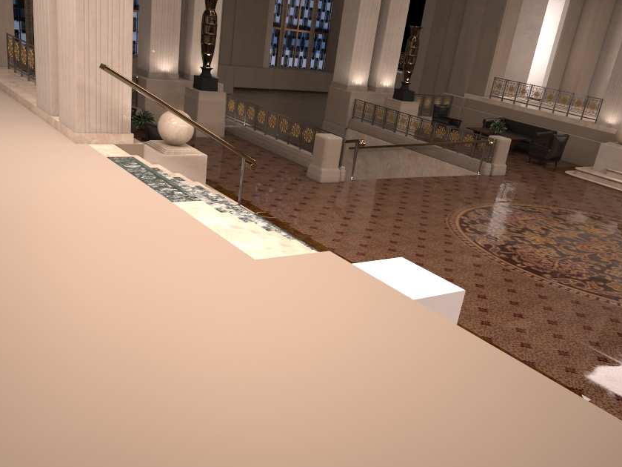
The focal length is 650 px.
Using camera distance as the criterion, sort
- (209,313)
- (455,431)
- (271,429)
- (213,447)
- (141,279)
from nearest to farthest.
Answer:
(213,447) → (271,429) → (455,431) → (209,313) → (141,279)

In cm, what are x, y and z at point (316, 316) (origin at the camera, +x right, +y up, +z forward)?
(4, -56, 441)

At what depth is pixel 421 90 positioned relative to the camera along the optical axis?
23054 millimetres

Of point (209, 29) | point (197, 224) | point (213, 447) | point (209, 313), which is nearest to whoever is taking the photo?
point (213, 447)

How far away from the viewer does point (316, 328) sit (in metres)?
4.22

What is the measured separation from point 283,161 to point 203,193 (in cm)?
574

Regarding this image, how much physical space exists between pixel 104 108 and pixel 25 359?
18.0ft

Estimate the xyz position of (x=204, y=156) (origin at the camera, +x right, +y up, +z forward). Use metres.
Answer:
(-1.49, 1.07, 9.30)

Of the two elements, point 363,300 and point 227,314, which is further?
point 363,300

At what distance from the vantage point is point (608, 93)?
57.6ft

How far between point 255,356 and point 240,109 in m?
12.1

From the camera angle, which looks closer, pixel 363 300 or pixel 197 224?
pixel 363 300

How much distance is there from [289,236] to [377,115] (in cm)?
1048

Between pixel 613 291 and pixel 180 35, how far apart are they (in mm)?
11537

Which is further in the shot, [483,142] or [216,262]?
[483,142]

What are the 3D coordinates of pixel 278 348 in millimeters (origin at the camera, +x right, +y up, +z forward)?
(-199, -694, 3891)

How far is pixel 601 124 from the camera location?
17735 millimetres

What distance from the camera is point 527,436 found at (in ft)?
11.0

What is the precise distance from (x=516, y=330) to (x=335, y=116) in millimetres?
12814

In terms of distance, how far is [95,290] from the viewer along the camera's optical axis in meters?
4.30

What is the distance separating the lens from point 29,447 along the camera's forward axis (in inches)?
107

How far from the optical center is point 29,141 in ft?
26.2

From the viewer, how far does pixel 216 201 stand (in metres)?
7.63
